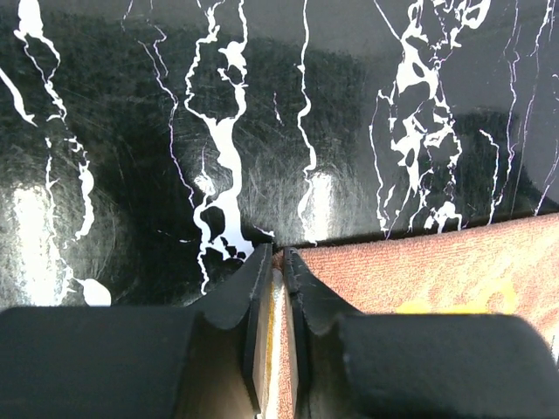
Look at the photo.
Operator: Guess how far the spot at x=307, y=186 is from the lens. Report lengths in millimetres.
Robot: 155 millimetres
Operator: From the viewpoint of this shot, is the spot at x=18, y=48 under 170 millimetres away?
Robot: yes
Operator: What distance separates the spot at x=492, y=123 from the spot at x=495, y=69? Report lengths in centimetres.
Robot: 3.0 centimetres
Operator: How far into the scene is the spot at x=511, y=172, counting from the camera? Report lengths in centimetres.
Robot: 21.5 centimetres
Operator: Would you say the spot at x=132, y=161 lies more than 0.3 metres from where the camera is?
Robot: no
